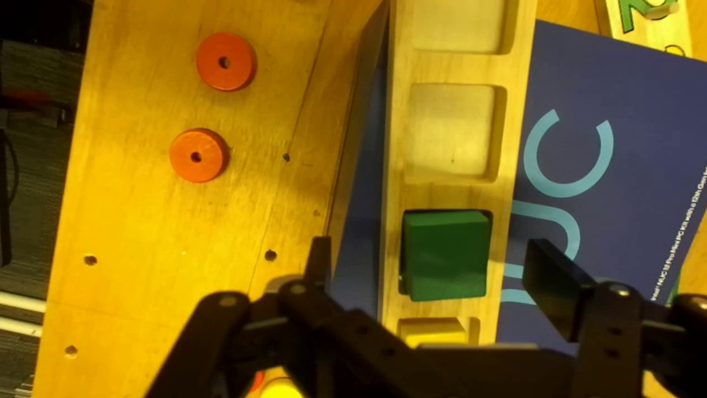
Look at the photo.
### Say whether the green block @ x=446, y=258 is located less than 300 millimetres from the camera that shot this. (Y/N)
Y

### The spot at x=6, y=335 is further than the spot at x=519, y=32 by how much? Roughly is fine.
1109 millimetres

### Judging by depth only, is the spot at x=420, y=294 nearer to the viewer than the spot at x=75, y=221? (Y/N)
Y

